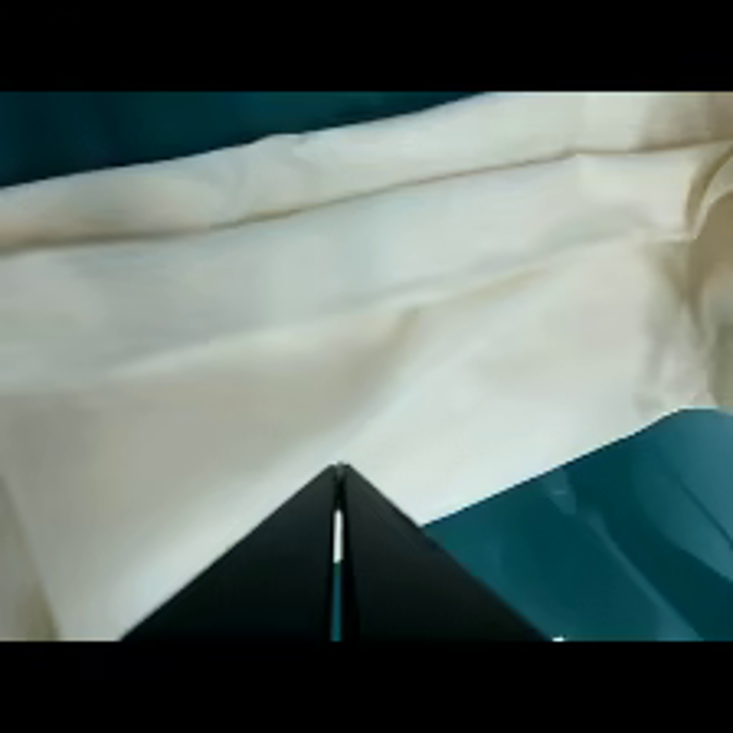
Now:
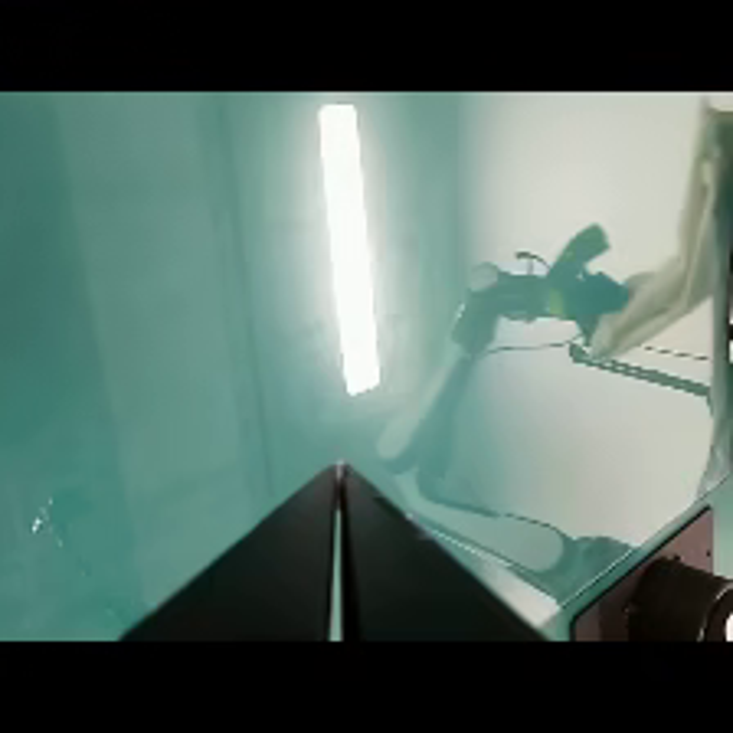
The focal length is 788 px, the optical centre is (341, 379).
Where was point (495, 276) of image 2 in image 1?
out of view
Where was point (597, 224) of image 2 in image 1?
out of view
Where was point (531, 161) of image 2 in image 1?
out of view
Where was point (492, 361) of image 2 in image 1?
out of view
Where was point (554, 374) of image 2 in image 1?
out of view
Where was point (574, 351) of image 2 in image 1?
out of view
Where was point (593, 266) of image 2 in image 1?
out of view
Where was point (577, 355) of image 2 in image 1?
out of view
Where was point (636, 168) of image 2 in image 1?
out of view
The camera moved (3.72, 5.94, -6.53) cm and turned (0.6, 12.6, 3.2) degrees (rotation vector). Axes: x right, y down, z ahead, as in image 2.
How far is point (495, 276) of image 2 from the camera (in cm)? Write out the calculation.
In image 1: out of view, so can't triangulate
Estimated depth ~ 58.2 cm
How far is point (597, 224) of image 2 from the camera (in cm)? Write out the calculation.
In image 1: out of view, so can't triangulate
Estimated depth ~ 66.5 cm
